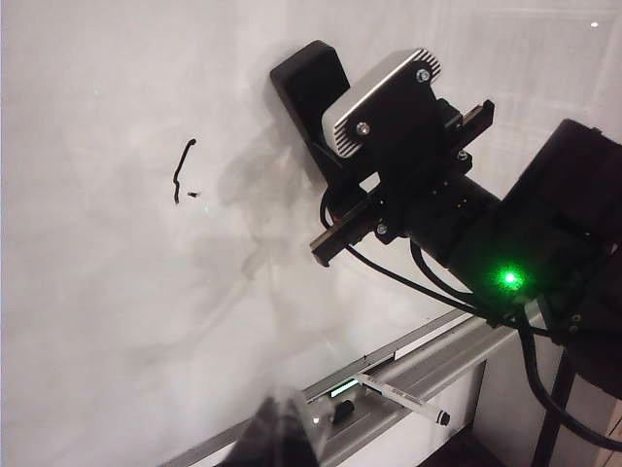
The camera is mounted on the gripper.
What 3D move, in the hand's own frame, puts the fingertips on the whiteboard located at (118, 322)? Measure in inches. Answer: 5.6 in left; 5.5 in down; 7.6 in forward
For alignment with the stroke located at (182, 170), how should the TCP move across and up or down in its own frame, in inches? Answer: 3.7 in left; 1.4 in down
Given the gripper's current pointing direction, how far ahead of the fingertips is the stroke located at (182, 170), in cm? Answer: 24.0 cm
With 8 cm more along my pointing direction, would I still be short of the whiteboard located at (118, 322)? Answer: yes
